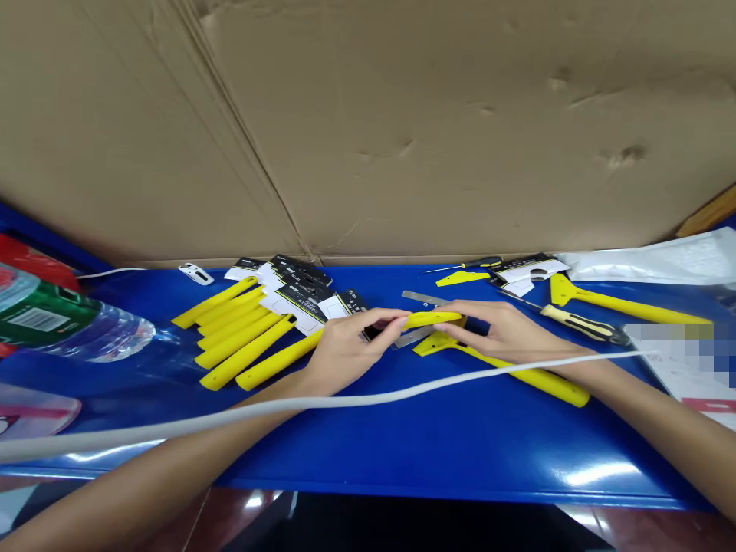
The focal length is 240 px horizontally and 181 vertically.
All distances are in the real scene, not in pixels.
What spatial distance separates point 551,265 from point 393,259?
0.920 ft

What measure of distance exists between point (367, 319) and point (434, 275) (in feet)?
0.758

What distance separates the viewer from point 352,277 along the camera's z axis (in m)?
0.466

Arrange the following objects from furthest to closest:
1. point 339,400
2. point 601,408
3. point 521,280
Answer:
point 521,280 > point 601,408 > point 339,400

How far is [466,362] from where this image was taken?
0.314 meters

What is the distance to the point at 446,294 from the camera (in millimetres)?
411

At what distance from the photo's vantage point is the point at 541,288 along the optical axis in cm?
39.2

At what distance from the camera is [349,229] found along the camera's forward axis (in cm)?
39.9

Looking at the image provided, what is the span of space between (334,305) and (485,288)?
262mm

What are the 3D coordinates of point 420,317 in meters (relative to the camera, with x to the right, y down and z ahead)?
(0.066, 0.069, 0.299)

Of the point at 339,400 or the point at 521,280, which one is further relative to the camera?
the point at 521,280

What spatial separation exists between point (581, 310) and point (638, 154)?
27.1cm

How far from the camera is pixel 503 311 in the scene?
0.258 meters

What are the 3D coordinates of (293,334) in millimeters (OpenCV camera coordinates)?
(-109, 115, 364)

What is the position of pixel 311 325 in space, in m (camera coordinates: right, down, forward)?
(-0.085, 0.098, 0.370)

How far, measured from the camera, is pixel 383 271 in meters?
0.476

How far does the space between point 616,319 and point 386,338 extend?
1.119 ft

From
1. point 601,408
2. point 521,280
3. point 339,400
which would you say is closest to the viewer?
point 339,400

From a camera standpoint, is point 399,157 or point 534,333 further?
point 399,157

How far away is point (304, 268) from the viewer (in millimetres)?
470

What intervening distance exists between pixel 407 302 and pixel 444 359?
0.417ft

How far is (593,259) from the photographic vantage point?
0.401 metres
